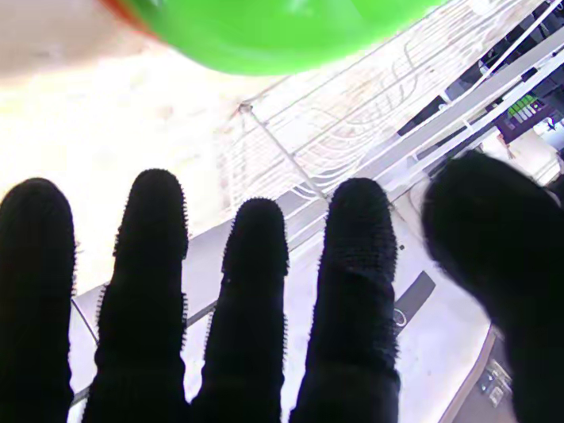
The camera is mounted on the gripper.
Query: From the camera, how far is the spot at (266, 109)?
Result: 35.0 cm
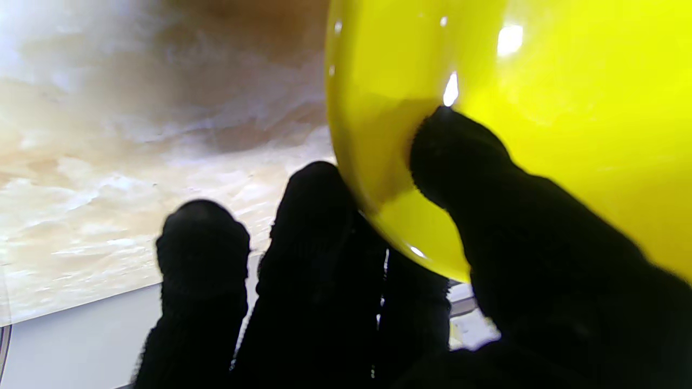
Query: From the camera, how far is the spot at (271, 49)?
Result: 7.8 cm
